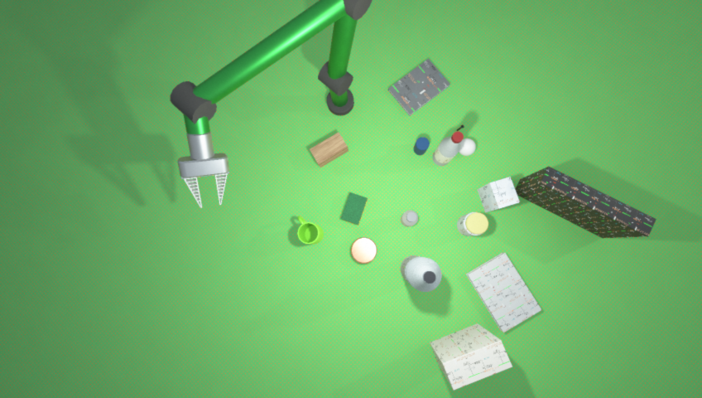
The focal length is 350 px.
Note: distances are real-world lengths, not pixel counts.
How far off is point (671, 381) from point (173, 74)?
1923 millimetres

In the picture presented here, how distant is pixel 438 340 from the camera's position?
3.647ft

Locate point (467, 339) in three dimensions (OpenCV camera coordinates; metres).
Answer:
(0.336, 0.405, 1.022)

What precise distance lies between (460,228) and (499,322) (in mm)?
311

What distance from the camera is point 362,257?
1137 mm

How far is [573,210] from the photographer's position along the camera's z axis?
3.430 ft

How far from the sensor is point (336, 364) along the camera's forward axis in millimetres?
1131

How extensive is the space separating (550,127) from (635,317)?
652 mm

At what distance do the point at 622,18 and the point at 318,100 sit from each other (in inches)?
43.29

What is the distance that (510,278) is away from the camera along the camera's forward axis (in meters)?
1.115

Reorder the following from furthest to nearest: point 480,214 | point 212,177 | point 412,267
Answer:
point 212,177 → point 480,214 → point 412,267

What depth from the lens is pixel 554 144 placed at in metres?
1.187

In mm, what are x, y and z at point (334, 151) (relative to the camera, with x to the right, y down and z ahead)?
(-53, -157, 1169)

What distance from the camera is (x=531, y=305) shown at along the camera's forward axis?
110.1cm

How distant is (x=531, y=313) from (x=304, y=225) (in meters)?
0.756

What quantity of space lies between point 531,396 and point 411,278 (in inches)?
23.29

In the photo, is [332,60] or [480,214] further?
[480,214]

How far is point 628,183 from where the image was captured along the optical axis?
1157 millimetres

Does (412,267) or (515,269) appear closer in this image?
(412,267)

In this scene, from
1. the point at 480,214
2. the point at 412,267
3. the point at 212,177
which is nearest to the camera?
the point at 412,267

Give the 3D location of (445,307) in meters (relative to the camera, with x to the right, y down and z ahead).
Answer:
(0.304, 0.347, 1.136)

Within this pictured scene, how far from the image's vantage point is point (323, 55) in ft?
4.178

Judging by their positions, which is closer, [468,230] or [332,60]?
[332,60]
